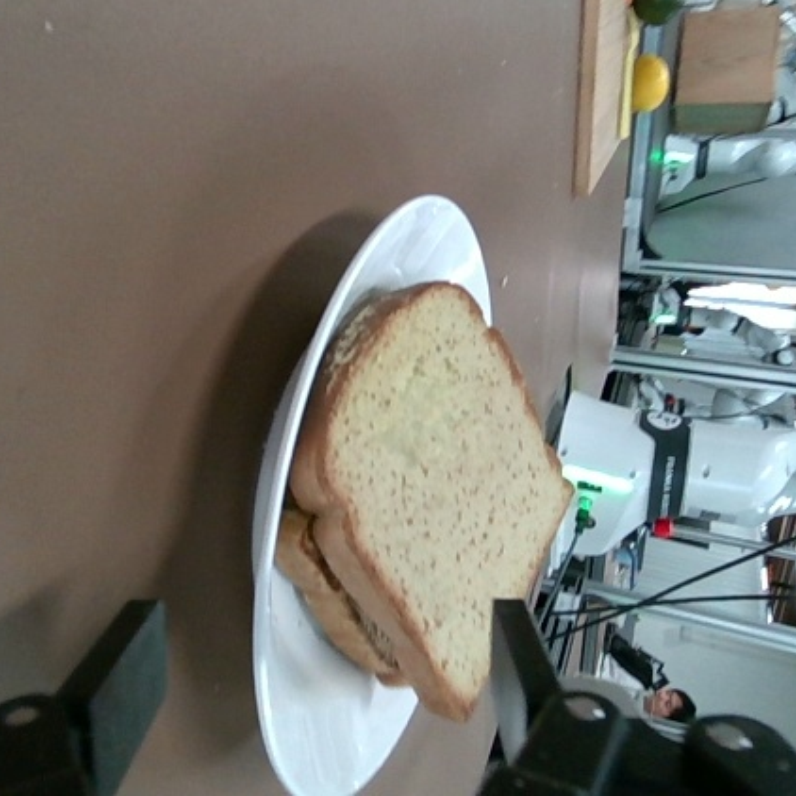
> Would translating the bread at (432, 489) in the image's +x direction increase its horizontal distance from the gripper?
Yes.
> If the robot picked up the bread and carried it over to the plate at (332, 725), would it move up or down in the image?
Down.
